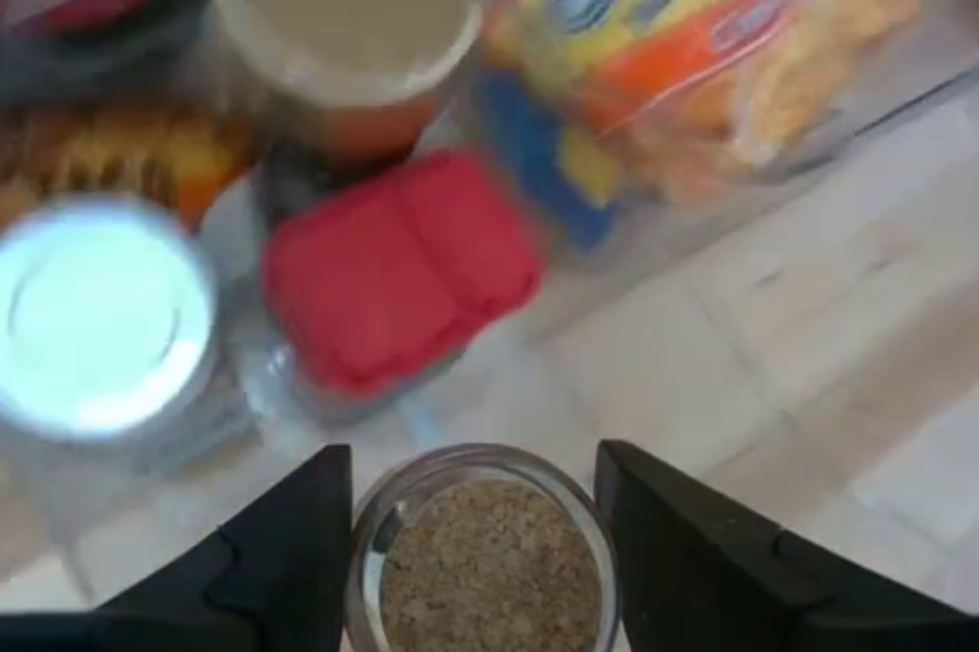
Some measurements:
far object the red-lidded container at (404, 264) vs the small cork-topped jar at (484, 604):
The red-lidded container.
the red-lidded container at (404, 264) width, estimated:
4.8 cm.
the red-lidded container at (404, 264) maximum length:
6.8 cm.
